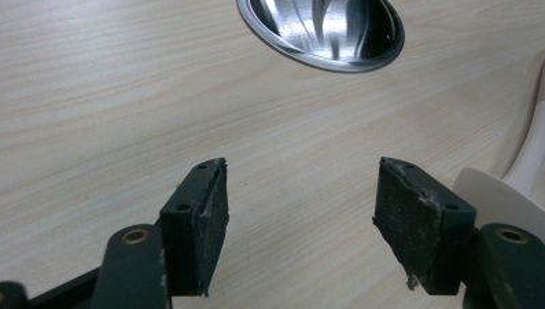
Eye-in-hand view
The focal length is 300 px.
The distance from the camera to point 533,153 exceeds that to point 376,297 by 7.6 cm.
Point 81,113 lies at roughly 16.1 cm from the camera.
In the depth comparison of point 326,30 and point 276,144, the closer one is point 276,144.
